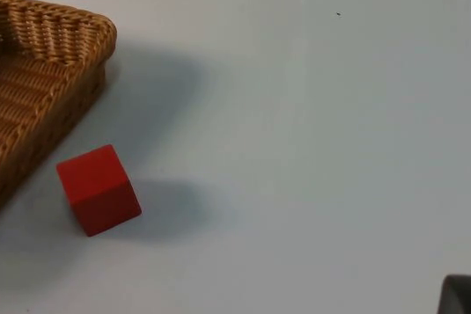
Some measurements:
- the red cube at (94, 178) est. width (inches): 1.9
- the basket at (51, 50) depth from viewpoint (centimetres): 61.0
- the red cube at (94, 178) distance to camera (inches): 17.5
